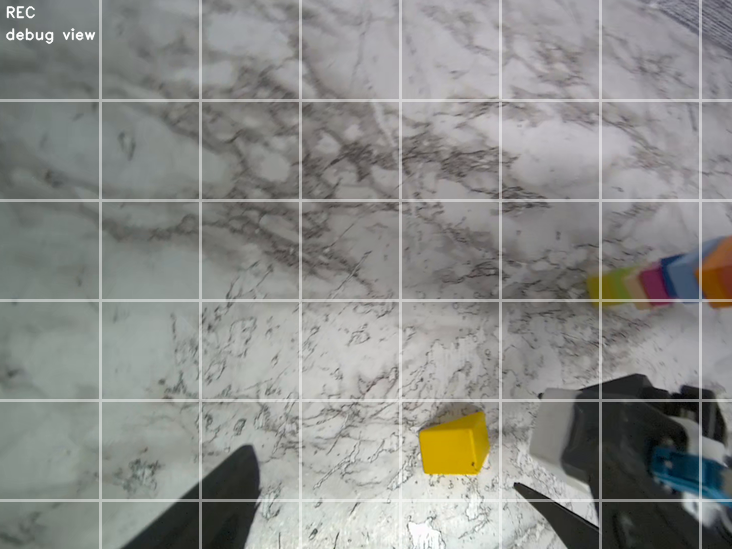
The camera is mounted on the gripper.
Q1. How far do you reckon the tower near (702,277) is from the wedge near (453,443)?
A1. ~20.7 centimeters

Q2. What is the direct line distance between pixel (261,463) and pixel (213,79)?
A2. ~24.5 centimeters

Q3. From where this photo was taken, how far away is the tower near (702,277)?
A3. ~20.1 centimeters

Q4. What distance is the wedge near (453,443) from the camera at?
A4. ~23.6 centimeters

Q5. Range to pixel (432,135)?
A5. ~29.7 centimeters

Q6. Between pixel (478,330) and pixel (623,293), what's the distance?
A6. ~14.0 centimeters

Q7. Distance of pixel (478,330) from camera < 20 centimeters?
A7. Nope

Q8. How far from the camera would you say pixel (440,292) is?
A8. ~27.5 centimeters

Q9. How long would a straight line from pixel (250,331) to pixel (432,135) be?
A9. ~21.0 centimeters

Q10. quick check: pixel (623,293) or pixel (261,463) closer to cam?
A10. Pixel (261,463)

